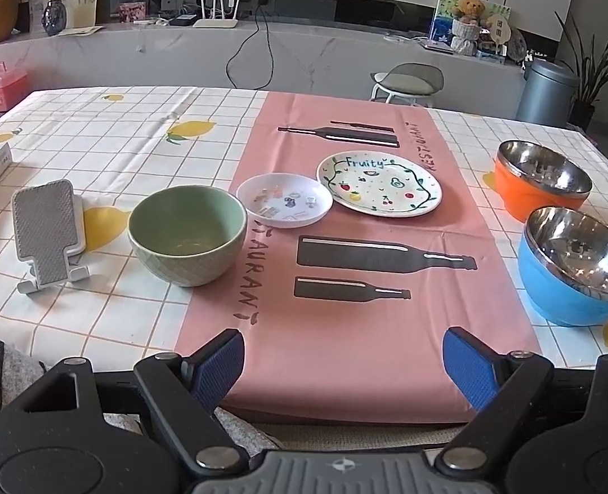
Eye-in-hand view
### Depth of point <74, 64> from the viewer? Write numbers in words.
one hundred seventy centimetres

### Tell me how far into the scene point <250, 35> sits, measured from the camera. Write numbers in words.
one hundred sixty-six centimetres

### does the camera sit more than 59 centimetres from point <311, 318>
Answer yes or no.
no

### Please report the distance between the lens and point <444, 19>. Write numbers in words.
one hundred seventy-five centimetres

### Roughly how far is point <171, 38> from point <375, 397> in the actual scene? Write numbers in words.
one hundred eighty-five centimetres

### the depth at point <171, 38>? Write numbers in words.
one hundred sixty-six centimetres

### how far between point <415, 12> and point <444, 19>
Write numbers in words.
fifteen centimetres

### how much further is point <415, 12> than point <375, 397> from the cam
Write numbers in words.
one hundred fifty-three centimetres

